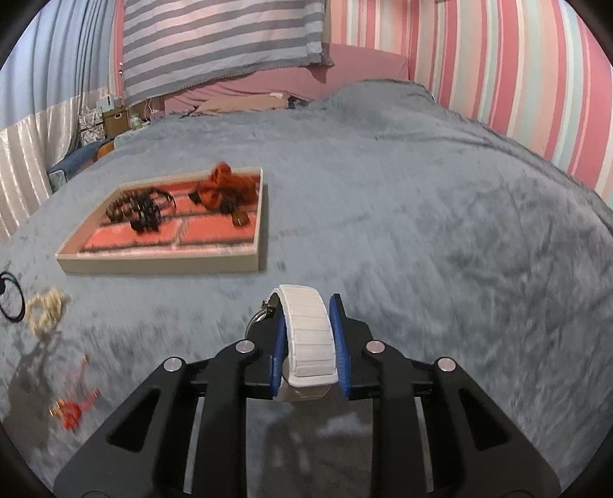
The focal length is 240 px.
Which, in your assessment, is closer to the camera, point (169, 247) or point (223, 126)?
point (169, 247)

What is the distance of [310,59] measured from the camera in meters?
1.320

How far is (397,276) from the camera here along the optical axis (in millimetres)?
254

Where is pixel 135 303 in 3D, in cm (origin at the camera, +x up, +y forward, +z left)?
(-6.7, 20.8, 19.2)

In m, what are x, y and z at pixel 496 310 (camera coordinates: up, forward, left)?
(-0.076, 0.198, -0.217)

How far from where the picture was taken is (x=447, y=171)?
0.388m

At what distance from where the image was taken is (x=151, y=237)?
0.305m

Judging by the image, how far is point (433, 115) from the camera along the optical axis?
0.890 meters

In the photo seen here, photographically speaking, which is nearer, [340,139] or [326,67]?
[340,139]

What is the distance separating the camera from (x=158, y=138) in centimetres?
85.8

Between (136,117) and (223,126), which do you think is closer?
(223,126)

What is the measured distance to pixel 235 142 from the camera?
2.309ft

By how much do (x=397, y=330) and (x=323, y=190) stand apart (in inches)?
11.55

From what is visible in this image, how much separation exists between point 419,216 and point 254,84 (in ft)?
5.691

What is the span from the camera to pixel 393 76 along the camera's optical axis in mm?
1462

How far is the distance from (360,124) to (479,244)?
0.792 metres

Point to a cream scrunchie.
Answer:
(45,310)

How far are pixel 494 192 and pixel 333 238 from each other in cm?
29.2

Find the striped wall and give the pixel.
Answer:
(517, 77)

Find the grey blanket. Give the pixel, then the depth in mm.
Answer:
(441, 230), 298 mm

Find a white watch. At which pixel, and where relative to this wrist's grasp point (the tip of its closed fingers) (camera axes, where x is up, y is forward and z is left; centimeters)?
[308,333], offset (-0.1, -3.5, 0.0)
